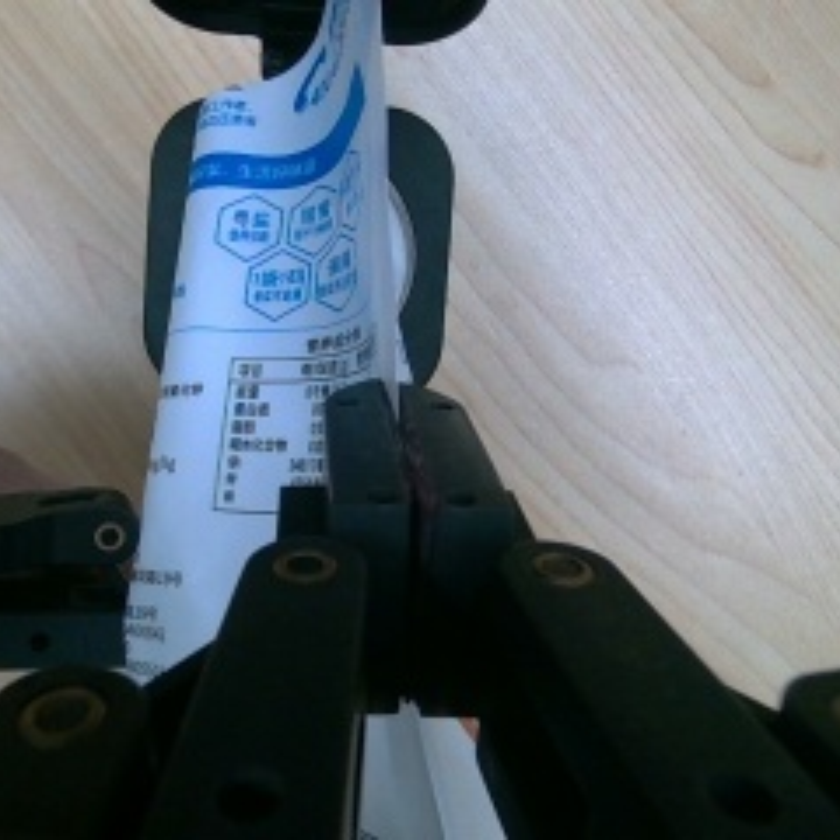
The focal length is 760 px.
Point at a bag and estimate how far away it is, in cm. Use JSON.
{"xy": [285, 225], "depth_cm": 13.4}
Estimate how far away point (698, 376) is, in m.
0.271
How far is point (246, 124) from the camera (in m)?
0.144
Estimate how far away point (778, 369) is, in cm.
27.1
